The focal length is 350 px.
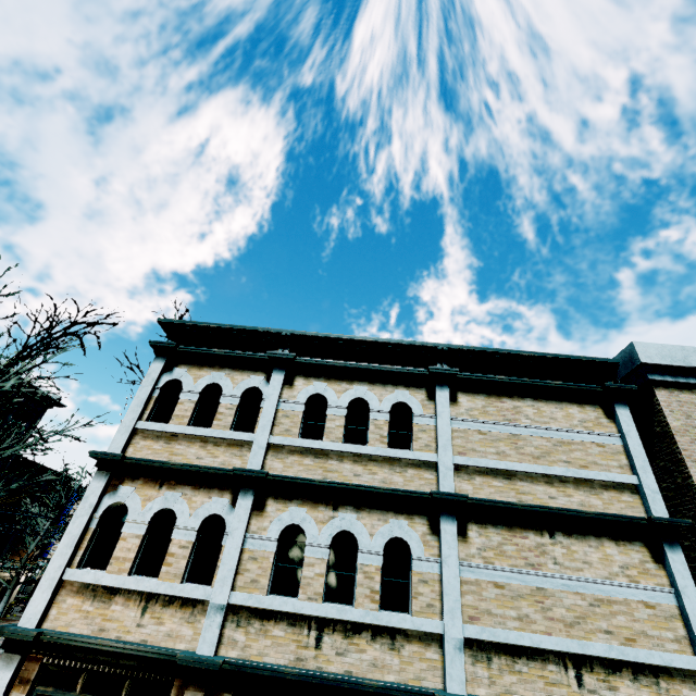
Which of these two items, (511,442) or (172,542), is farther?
(511,442)

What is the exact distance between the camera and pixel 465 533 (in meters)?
6.57

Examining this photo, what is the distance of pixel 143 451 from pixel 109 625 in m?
2.95

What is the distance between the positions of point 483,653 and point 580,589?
2.04m

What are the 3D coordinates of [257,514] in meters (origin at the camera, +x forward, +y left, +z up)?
(6.75, 1.76, -3.24)

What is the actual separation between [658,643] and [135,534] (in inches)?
362

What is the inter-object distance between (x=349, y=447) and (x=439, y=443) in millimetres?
1922

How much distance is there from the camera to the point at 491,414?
26.0 ft

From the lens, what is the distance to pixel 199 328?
9.06 metres

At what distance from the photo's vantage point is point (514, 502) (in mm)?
6676

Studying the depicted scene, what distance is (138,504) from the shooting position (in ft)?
22.5

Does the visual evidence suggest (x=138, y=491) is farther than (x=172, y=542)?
Yes

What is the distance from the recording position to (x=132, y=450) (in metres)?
7.47

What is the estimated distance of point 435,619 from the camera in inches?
230

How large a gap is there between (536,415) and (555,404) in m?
0.60

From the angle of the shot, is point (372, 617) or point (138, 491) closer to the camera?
point (372, 617)

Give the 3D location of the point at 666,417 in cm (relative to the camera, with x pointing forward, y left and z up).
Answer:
(795, -726, -158)

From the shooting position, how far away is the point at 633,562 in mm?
6297

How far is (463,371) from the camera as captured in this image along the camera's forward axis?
8.56 meters

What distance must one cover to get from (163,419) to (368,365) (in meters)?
4.93

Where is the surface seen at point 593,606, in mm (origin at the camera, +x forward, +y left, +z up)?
(5938, -4184, -4407)

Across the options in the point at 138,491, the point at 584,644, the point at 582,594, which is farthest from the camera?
the point at 138,491

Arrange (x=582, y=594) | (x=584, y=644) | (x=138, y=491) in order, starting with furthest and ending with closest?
(x=138, y=491), (x=582, y=594), (x=584, y=644)
